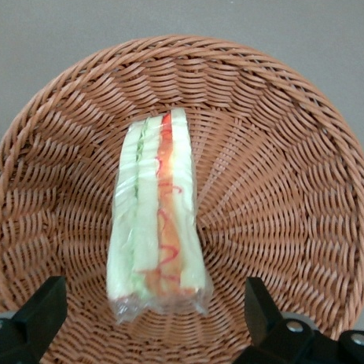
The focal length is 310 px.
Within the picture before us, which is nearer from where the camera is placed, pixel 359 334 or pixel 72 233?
pixel 359 334

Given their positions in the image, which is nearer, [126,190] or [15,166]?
[126,190]

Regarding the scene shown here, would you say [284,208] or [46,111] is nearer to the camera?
[46,111]

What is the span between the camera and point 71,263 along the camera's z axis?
0.876ft

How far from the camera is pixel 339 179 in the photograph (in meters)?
0.230

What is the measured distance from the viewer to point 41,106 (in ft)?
0.689

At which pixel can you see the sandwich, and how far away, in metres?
(156,219), 0.167 metres

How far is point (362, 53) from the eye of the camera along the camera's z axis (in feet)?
0.865

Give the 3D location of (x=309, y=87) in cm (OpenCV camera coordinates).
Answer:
(8.8, -6.6, 21.2)

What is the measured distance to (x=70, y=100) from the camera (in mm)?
219

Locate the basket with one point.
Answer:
(296, 188)

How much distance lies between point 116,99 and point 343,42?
20.0cm

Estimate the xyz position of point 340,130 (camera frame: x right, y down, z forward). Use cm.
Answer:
(11.4, -3.7, 21.8)

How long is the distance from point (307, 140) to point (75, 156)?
0.614 feet

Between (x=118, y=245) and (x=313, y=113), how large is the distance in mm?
160

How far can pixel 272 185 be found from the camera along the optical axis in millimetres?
262

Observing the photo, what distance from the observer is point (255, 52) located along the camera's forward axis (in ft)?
0.688

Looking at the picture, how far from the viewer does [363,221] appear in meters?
0.221
